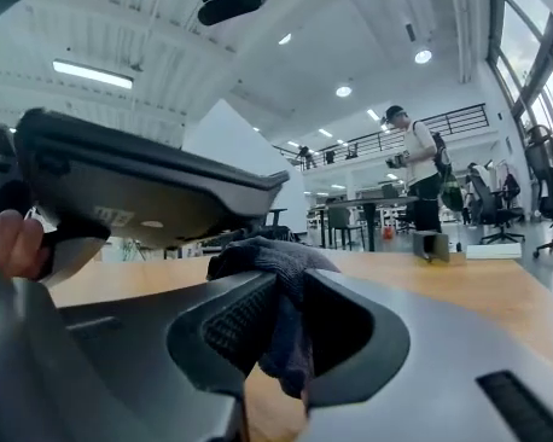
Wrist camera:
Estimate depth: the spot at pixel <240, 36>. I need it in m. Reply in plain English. The z-distance from the camera to the spot at pixel <240, 36> is 1.37 m.
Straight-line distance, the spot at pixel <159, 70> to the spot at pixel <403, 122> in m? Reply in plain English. The spot at pixel <159, 70> and the spot at pixel <403, 122> sit about 3.07 m from each other.
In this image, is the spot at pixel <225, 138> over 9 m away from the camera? no
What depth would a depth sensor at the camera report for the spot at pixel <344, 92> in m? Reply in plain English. The distance between the lens and the spot at pixel <344, 92> is 4.65 m.
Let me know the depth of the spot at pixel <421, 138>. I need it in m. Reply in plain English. The distance from the camera to the spot at pixel <421, 138> is 1.13 m.
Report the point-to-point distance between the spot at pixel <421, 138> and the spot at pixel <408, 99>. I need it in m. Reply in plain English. Between the spot at pixel <421, 138> and the spot at pixel <408, 99>, the distance is 5.04 m.
